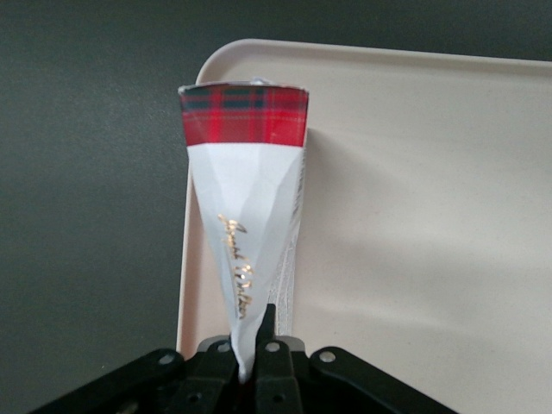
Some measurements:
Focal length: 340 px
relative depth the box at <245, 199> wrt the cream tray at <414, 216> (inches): -4.1
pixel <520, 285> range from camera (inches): 8.4
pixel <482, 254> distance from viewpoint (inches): 8.4
